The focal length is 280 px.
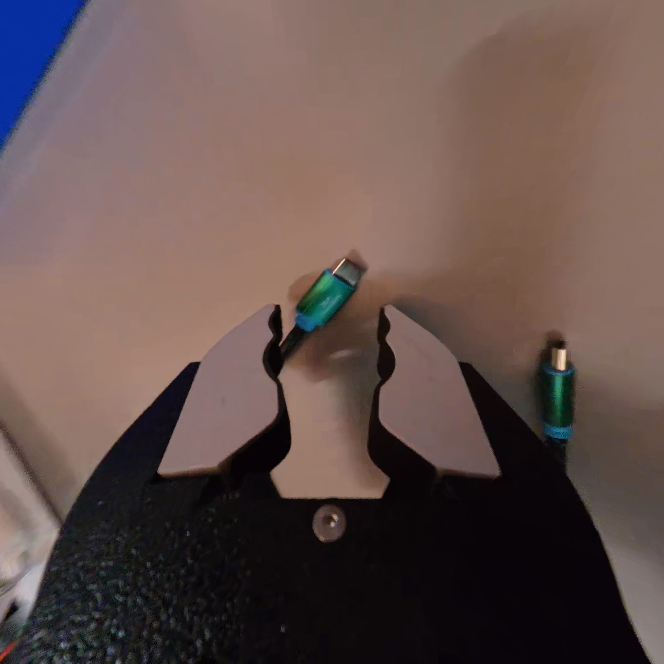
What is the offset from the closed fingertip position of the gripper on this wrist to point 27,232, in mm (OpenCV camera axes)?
(-210, -58, 50)

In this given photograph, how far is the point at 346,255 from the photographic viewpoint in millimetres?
142

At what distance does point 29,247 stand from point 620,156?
33.5 cm

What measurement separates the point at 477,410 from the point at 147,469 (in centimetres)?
8.1

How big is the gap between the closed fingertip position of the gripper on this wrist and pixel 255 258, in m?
0.05

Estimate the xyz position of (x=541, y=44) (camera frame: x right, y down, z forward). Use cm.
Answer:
(7.7, -10.6, 10.3)

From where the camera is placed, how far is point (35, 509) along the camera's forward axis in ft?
0.92

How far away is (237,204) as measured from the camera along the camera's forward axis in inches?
5.89

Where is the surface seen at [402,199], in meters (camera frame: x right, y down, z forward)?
(0.033, -0.061, 0.129)

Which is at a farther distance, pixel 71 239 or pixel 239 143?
pixel 71 239

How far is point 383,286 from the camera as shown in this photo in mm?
141

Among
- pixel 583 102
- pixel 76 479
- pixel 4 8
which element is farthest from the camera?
pixel 76 479

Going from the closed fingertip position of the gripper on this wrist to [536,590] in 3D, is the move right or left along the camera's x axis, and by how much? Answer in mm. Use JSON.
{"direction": "right", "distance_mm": 31}

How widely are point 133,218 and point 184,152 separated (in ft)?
0.17

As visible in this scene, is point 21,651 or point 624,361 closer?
point 21,651

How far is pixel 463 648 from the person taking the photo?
0.04m

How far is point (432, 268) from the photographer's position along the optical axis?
13.3 cm

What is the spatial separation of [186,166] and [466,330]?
171 millimetres

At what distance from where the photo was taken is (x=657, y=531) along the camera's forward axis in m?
0.14

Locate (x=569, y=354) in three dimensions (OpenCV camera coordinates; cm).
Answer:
(10.9, 1.1, 12.7)

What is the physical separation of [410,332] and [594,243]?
0.285ft

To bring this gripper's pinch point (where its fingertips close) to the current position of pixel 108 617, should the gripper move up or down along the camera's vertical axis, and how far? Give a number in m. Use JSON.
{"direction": "down", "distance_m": 0.051}

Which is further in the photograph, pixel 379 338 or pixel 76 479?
pixel 76 479

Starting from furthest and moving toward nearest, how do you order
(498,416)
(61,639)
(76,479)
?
(76,479)
(498,416)
(61,639)

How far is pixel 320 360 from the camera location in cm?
16.1

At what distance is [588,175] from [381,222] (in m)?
0.08

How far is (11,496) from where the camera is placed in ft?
0.93
